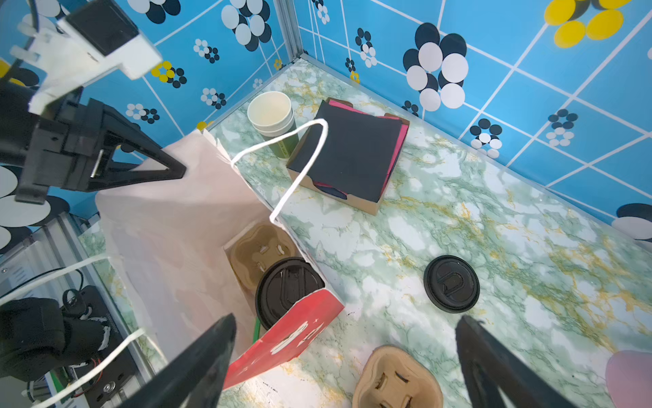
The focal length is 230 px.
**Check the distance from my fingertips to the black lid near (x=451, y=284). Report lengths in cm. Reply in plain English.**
The black lid near (x=451, y=284) is 35.9 centimeters away.

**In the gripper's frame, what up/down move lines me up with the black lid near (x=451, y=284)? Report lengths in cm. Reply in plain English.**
Go 20.5 centimeters down.

